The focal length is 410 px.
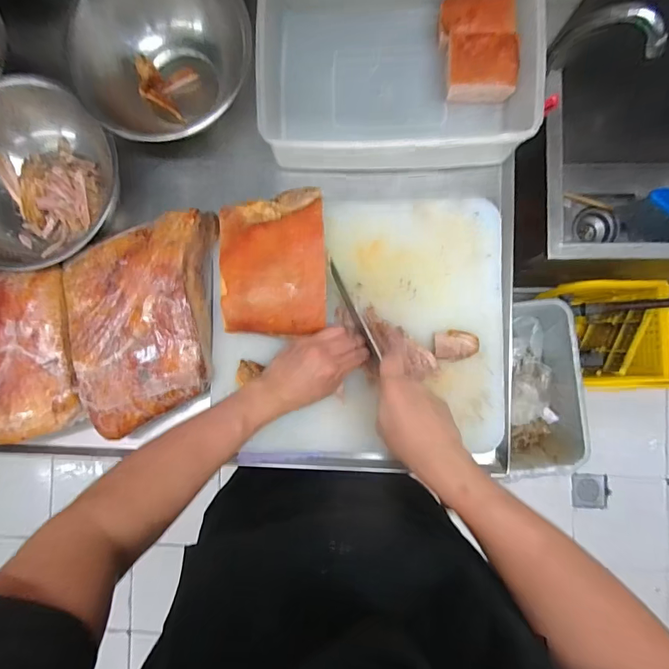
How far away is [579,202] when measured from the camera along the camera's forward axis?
1111mm

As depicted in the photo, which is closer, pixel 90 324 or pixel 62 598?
pixel 62 598

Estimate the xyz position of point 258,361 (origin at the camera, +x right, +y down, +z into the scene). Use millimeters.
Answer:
(-107, 38, 560)

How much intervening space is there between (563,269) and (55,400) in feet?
3.964

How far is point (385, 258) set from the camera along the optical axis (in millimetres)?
572

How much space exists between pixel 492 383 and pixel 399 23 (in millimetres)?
536

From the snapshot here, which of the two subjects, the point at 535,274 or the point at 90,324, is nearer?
the point at 90,324

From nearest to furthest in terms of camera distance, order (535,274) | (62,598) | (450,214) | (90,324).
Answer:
(62,598), (90,324), (450,214), (535,274)

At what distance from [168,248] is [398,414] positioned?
34.8cm

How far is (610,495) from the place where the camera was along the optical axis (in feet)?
4.522

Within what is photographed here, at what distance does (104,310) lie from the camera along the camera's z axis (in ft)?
1.671

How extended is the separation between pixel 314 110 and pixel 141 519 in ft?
1.849

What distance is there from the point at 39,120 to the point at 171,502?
536 mm

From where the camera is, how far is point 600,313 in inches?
42.45

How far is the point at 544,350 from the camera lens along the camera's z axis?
3.331ft

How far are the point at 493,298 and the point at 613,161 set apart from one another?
909 millimetres

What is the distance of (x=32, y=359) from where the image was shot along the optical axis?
1.671 feet

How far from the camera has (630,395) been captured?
1.382 metres

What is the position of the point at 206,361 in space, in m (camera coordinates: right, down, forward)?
(-0.171, 0.036, 0.531)

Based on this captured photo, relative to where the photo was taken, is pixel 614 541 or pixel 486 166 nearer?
pixel 486 166

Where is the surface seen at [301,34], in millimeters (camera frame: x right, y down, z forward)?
(-50, -429, 601)

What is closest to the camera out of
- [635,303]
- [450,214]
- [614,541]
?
[450,214]

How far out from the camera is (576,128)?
1.135 metres
